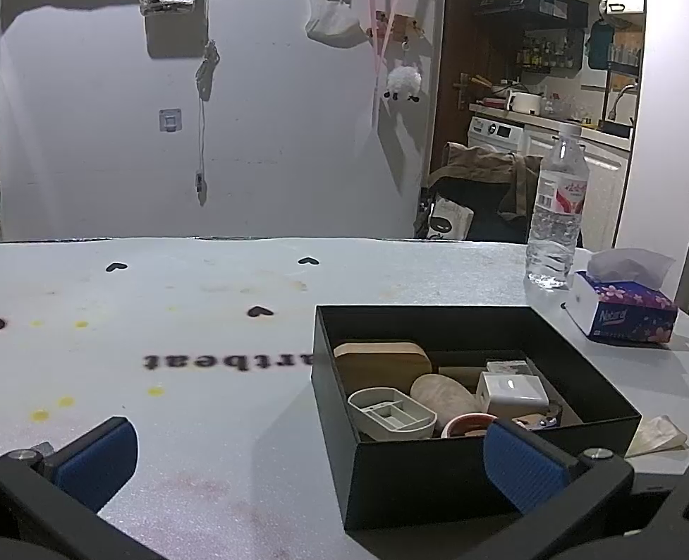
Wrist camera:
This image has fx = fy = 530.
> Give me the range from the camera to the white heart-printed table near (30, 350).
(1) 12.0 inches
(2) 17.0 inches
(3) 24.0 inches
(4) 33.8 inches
2
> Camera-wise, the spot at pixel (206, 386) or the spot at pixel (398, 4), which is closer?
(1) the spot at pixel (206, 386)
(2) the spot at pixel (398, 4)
1
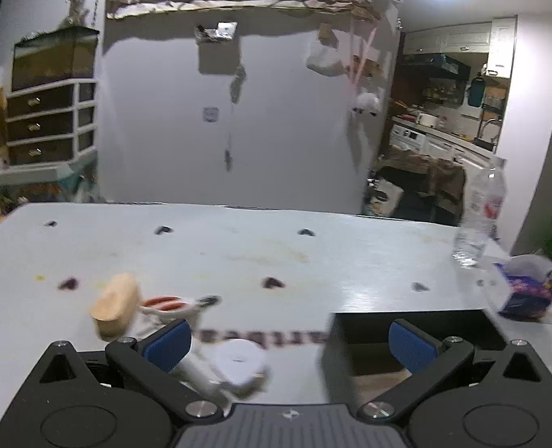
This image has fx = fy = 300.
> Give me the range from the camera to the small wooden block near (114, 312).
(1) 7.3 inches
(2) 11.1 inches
2
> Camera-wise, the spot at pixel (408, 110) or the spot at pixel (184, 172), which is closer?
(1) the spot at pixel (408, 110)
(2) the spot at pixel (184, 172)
2
